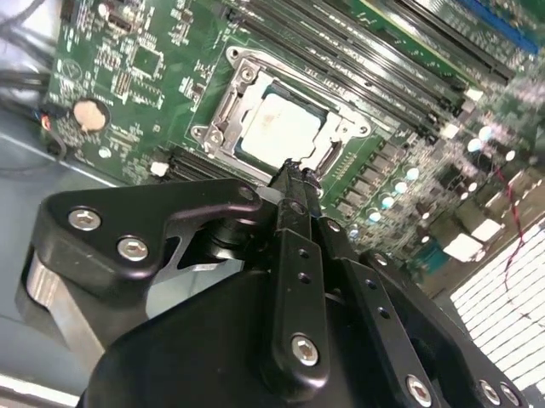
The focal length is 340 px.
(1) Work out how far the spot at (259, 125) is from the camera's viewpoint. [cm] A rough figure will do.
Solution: 21
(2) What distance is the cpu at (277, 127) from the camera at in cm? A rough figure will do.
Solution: 21
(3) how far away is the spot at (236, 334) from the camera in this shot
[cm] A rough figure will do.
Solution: 7
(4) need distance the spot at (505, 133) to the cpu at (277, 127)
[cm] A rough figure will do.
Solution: 15
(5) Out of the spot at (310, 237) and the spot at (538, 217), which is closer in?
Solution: spot at (310, 237)
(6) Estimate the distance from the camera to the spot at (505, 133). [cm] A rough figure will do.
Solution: 22
